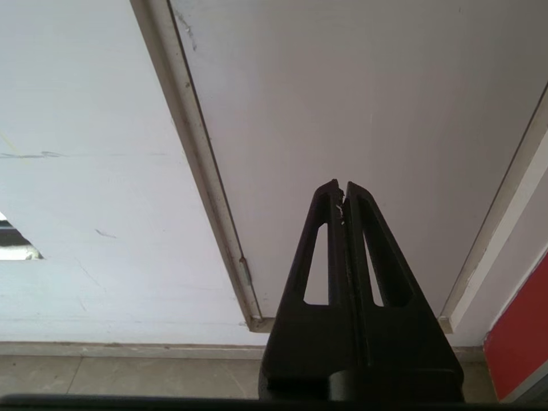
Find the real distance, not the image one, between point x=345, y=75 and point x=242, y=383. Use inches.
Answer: Around 38.1in.
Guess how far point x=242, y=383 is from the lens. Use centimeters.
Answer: The camera is 113.0cm from point x=242, y=383.
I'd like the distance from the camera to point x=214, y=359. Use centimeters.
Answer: About 118.6cm.
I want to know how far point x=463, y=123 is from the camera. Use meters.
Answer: Close to 0.545m.
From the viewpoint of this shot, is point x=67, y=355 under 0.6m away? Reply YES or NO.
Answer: NO
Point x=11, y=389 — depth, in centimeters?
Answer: Approximately 119.8cm.
